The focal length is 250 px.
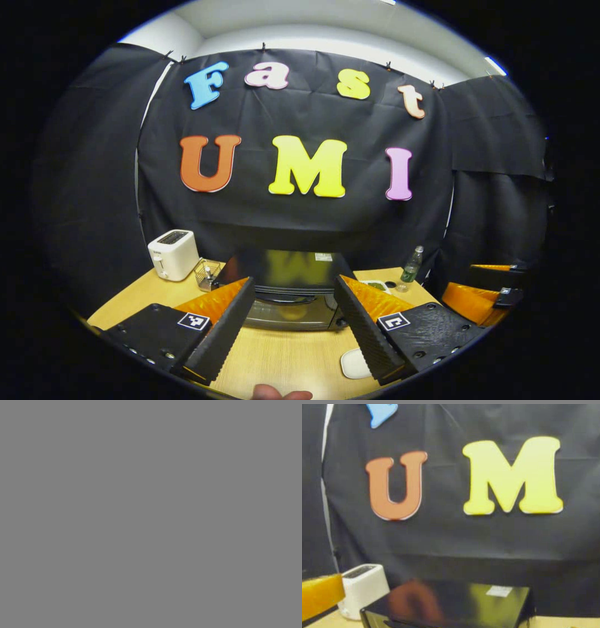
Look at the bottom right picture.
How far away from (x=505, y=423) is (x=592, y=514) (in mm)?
467

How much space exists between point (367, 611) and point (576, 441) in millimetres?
817

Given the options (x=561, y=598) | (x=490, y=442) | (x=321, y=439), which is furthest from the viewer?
(x=321, y=439)

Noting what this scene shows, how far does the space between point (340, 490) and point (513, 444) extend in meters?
0.74

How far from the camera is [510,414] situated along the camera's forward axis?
2.564 ft

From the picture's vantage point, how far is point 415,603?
0.47 meters

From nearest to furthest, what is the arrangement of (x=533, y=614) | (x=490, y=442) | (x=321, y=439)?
(x=533, y=614), (x=490, y=442), (x=321, y=439)

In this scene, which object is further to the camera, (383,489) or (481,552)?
(383,489)

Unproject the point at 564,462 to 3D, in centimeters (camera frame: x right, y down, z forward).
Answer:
(36.1, -21.1, 71.0)

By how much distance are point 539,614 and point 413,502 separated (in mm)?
659

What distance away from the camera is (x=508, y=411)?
2.568ft

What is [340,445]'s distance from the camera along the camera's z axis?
0.96 meters

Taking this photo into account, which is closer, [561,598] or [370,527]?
[561,598]

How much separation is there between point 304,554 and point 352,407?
0.76 m

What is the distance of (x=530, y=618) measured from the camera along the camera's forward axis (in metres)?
0.46

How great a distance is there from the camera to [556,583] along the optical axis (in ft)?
2.32

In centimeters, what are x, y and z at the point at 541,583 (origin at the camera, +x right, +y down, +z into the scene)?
(29.8, 25.4, 72.9)

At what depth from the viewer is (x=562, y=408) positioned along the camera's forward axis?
0.71m

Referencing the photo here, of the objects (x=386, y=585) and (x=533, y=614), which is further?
(x=386, y=585)

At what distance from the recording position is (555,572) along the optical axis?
710mm

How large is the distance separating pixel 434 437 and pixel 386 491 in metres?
0.30

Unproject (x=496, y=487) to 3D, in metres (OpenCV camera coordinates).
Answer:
(0.153, -0.110, 0.803)

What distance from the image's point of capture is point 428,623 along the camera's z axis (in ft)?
1.25
